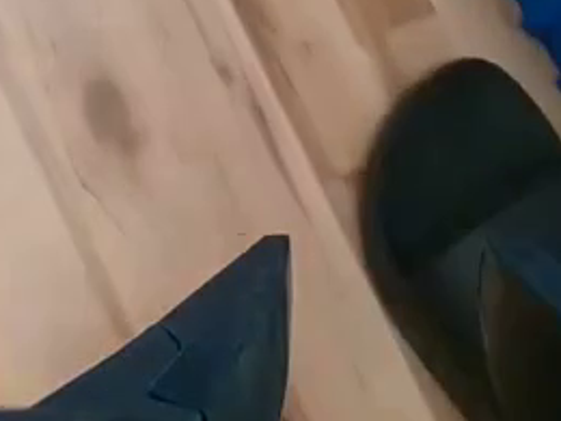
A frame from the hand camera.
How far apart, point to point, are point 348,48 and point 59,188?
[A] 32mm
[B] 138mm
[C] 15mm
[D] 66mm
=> B
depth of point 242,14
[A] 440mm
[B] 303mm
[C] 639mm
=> B
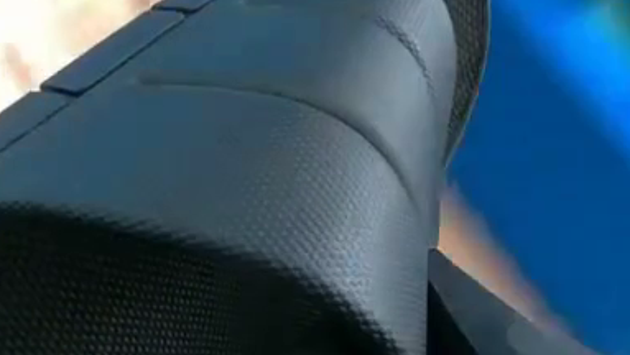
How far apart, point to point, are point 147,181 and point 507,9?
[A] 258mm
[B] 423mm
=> A
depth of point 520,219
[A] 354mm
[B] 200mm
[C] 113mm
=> A
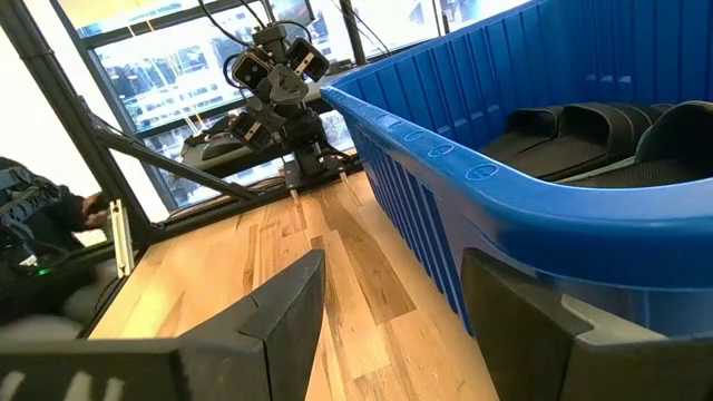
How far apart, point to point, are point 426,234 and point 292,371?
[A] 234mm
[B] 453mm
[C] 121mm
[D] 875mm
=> A
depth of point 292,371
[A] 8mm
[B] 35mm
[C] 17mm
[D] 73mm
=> D
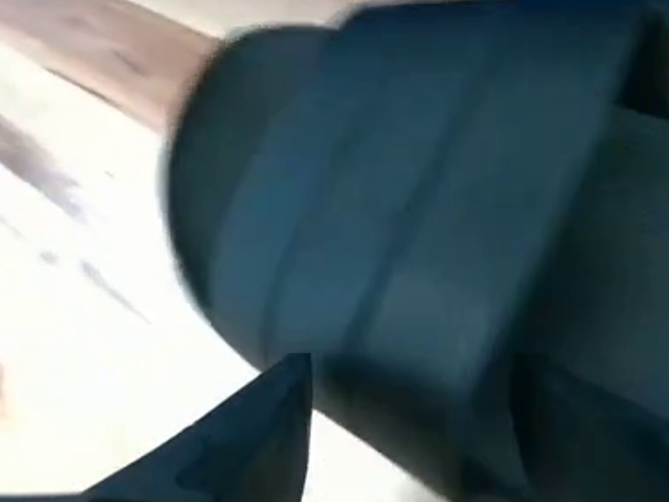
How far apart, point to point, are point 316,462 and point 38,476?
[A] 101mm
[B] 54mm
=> A
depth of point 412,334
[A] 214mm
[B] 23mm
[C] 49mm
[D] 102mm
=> D
